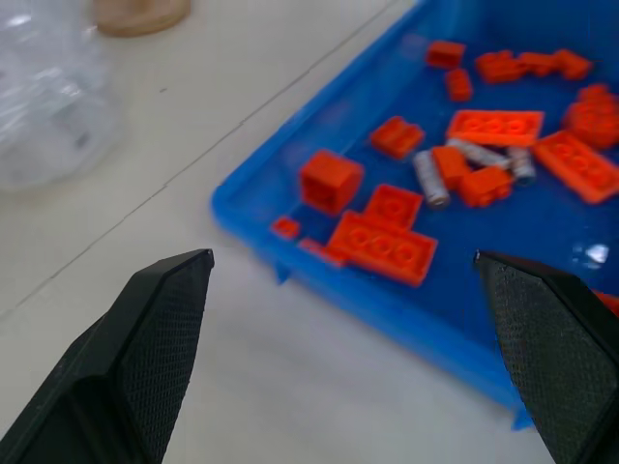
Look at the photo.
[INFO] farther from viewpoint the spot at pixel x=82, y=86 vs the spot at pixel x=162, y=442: the spot at pixel x=82, y=86
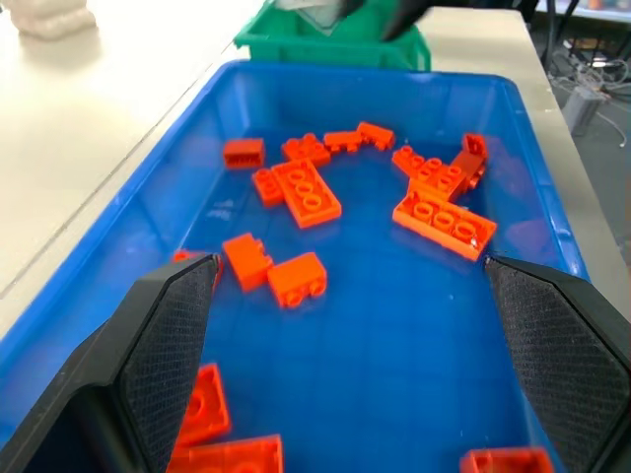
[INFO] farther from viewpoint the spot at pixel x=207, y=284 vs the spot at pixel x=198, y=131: the spot at pixel x=198, y=131
